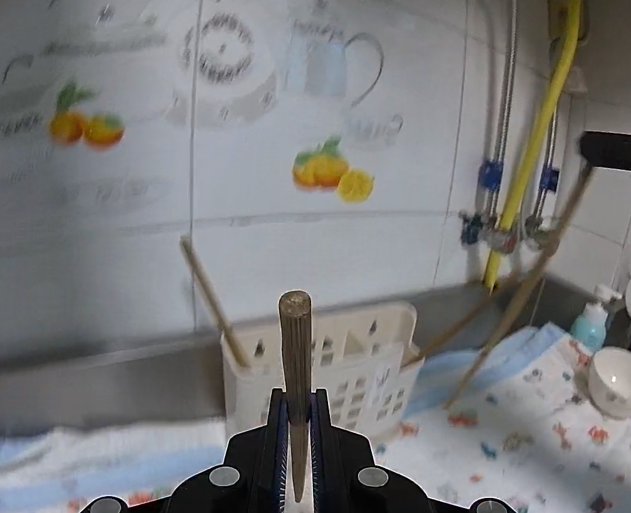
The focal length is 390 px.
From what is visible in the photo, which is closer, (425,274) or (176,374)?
(176,374)

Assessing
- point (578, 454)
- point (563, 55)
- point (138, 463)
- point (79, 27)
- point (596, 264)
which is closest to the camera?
point (79, 27)

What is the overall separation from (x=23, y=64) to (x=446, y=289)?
1.876ft

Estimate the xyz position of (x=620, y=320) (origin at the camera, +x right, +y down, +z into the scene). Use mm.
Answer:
(543, 92, 520)

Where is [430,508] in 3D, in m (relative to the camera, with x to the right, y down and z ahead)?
(0.024, 0.049, 0.063)

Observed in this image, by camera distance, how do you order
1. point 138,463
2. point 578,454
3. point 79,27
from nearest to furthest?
point 79,27
point 138,463
point 578,454

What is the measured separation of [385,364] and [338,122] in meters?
0.241

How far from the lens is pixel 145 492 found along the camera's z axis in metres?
0.287

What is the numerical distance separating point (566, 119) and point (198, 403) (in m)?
0.763

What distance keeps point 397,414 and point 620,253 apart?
0.515 metres

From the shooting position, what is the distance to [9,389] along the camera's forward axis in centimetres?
26.4

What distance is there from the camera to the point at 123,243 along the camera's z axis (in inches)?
12.41

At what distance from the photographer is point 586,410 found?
43.8 centimetres

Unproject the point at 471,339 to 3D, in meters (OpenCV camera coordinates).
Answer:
(0.260, 0.132, 0.592)

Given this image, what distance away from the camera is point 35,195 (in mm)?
261

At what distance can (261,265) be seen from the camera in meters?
0.393

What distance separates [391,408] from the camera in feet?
1.206

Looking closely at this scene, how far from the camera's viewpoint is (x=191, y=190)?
13.07 inches

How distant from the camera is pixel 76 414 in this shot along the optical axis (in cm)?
30.4

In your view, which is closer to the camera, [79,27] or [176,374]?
[79,27]

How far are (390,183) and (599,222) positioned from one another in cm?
44.9

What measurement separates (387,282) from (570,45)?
437mm

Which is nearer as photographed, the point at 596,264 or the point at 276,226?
the point at 276,226
